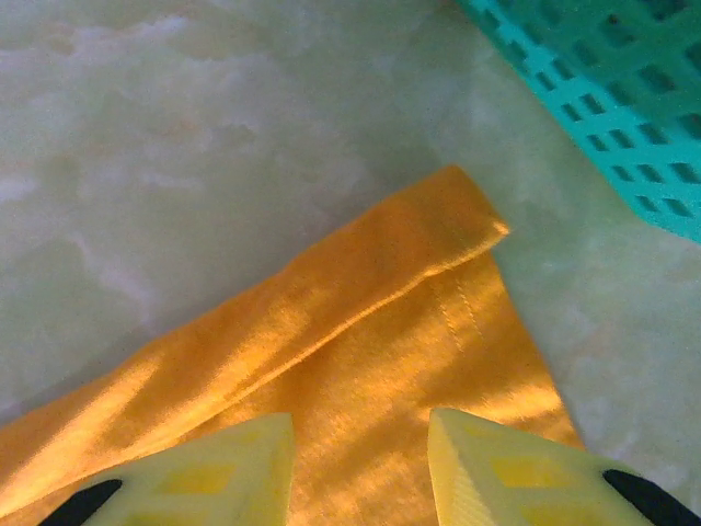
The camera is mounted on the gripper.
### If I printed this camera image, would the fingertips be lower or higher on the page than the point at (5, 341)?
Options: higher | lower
lower

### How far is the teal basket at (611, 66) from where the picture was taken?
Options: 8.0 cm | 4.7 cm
8.0 cm

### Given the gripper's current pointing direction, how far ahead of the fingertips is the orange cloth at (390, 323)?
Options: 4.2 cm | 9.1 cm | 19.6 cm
4.2 cm

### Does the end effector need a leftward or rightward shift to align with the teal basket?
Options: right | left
right

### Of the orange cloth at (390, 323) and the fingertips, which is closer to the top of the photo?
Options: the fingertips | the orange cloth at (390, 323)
the orange cloth at (390, 323)

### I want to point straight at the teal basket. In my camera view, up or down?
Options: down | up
up

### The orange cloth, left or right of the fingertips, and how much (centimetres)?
0.9 cm to the right

